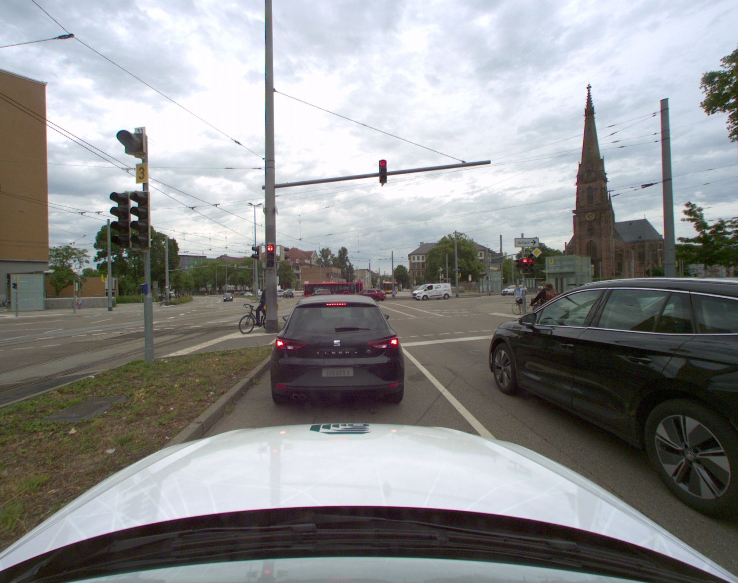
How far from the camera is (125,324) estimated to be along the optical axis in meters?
18.6

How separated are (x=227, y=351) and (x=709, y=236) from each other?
84.9 ft

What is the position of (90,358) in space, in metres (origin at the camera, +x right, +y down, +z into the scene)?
(-7.03, 1.67, 8.45)

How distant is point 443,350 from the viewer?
9.21m

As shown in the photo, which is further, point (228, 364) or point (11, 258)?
point (11, 258)

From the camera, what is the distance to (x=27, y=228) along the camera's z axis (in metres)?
54.6

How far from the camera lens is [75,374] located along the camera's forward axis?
6.52 meters

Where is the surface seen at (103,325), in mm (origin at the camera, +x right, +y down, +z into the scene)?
(-14430, 1834, 18257)

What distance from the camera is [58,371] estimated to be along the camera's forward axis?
22.9 ft

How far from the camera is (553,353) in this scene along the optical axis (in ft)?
13.7

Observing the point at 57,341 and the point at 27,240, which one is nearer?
the point at 57,341

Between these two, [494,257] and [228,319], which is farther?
[494,257]

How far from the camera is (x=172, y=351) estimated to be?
907 cm

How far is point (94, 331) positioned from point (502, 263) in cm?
5302

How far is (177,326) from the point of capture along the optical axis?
56.3 ft

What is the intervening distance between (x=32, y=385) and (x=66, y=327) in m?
15.0

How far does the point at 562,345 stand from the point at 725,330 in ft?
4.83

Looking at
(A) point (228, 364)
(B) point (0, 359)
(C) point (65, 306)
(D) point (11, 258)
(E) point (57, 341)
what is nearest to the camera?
(A) point (228, 364)

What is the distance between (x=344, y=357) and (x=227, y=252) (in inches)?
1261

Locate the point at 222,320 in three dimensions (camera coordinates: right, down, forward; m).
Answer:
(-8.30, 1.63, 19.57)

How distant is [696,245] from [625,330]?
24409mm

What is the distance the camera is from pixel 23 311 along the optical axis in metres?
36.9

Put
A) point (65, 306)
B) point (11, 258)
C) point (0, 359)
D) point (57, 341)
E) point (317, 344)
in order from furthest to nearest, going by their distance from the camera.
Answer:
point (11, 258), point (65, 306), point (57, 341), point (0, 359), point (317, 344)
